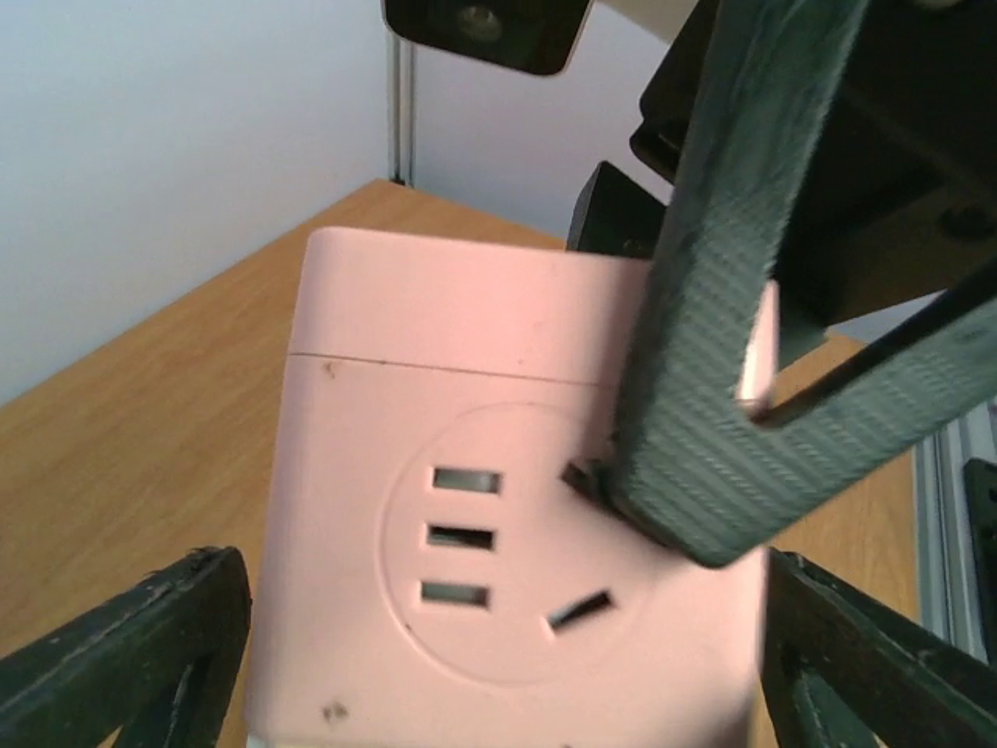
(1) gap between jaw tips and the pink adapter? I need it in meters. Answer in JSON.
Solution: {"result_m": 0.030}
